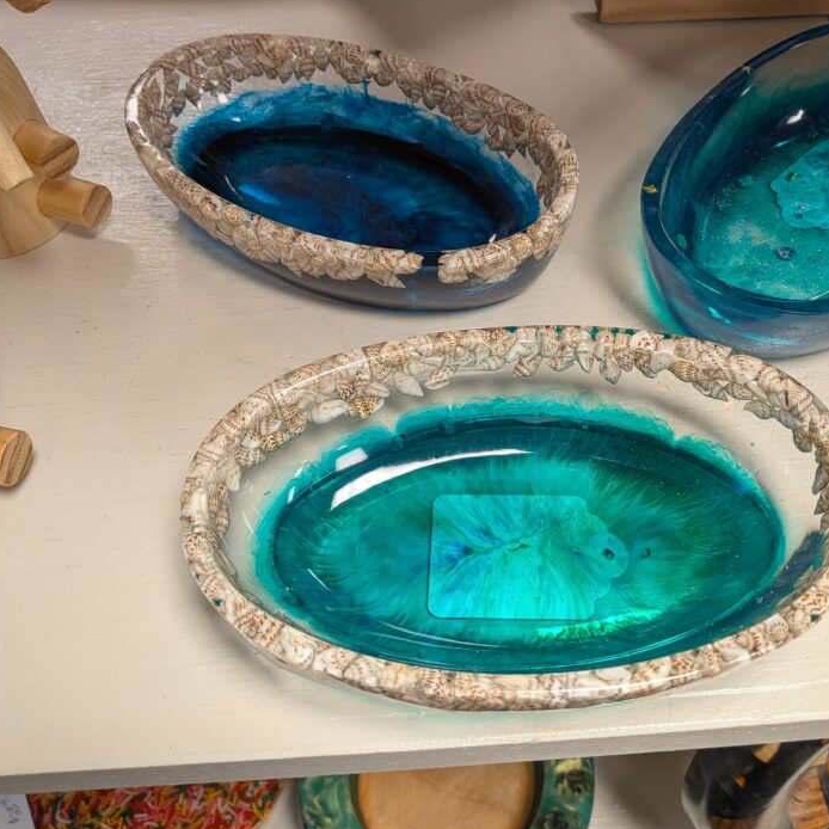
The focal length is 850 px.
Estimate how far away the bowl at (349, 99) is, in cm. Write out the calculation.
Edges: (125, 101), (565, 231)
True span: about 24.5 cm
Span in pixels = sqrt((565 - 125)^2 + (231 - 101)^2) = 459 px
Depth = focal length * true span / span in pixels = 850 * 24.5 / 459 = 45.4 cm
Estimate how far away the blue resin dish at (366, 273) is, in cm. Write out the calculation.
Edges: (124, 108), (569, 225)
True span: about 24.5 cm
Span in pixels = sqrt((569 - 124)^2 + (225 - 108)^2) = 460 px
Depth = focal length * true span / span in pixels = 850 * 24.5 / 460 = 45.3 cm
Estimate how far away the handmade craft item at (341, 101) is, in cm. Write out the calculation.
Edges: (126, 98), (567, 228)
True span: about 24.6 cm
Span in pixels = sqrt((567 - 126)^2 + (228 - 98)^2) = 460 px
Depth = focal length * true span / span in pixels = 850 * 24.6 / 460 = 45.5 cm
